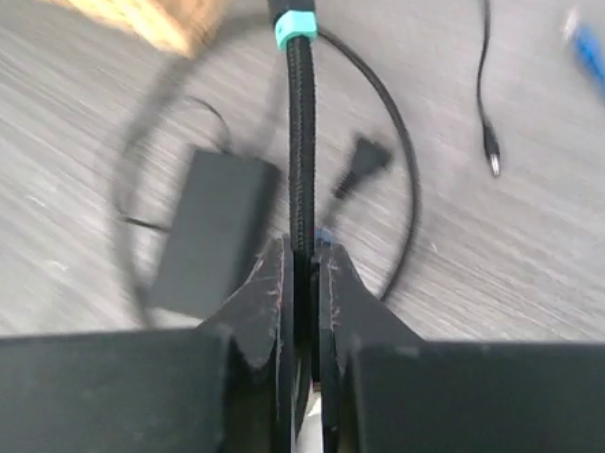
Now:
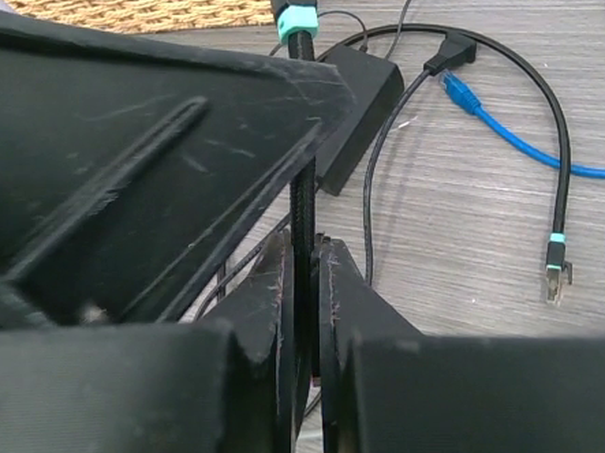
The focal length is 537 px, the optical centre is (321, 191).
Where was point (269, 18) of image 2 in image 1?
[149, 40]
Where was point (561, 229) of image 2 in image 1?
out of view
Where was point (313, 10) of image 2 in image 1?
moved
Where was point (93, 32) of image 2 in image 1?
moved
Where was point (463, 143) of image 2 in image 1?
hidden
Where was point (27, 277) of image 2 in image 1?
out of view
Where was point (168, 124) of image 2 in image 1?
out of view
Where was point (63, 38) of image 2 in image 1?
moved
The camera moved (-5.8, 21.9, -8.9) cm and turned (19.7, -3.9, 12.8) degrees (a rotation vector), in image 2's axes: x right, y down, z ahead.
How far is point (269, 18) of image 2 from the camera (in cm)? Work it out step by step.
In image 1: (149, 40)
Lens distortion: small
With the camera's turn undone = (149, 40) rotated by (-19.7, 3.9, -12.8) degrees = (185, 264)
Shift in y = 264 - 18 = 246 px
Pixels from centre = 264 - 191 = 73 px
Depth = (focal length · move down - pixels from centre · move ahead) / shift = (537 · 21.9 - 73 · (-8.9)) / 246 = (11760.3 - (-649.7)) / 246 = 12410 / 246 = 50.4 cm
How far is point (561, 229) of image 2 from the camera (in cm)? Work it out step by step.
In image 1: out of view, so can't triangulate
Depth ≈ 32.6 cm
